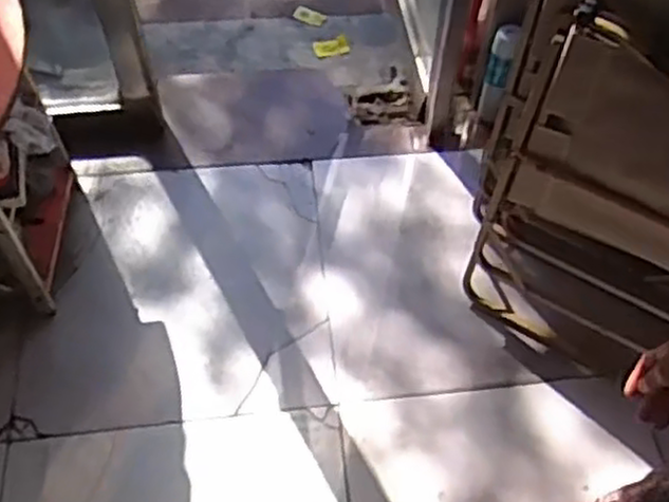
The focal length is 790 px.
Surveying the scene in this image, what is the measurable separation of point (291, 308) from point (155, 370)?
28.2cm

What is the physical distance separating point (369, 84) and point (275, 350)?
0.81 meters

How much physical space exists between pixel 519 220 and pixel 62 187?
94.2 cm

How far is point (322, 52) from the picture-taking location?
2153mm

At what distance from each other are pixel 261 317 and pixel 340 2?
1118mm

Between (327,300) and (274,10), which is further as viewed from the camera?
(274,10)

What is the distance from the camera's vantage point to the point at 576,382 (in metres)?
1.54

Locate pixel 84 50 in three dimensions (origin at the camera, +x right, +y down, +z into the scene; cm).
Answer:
(-64.5, -52.0, 208.3)

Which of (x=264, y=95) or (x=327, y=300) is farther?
(x=264, y=95)

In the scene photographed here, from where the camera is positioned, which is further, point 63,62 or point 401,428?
point 63,62

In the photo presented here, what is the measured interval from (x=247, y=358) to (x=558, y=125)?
2.404ft

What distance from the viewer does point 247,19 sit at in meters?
2.24

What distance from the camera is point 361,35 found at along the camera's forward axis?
2153 millimetres

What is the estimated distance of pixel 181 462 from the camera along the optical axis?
1463 millimetres

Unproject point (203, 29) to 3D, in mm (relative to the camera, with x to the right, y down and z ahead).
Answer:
(-369, -628, 2249)

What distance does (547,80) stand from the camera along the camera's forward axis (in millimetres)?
1236

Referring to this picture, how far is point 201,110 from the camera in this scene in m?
1.90

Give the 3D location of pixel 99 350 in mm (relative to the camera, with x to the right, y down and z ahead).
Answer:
(-441, 186, 1550)

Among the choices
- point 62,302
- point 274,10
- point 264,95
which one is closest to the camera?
point 62,302

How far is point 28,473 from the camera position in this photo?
144.8 centimetres

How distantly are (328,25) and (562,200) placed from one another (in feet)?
3.51

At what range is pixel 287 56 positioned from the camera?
2114mm

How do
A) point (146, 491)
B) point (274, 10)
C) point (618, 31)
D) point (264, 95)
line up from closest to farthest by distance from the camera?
point (618, 31)
point (146, 491)
point (264, 95)
point (274, 10)
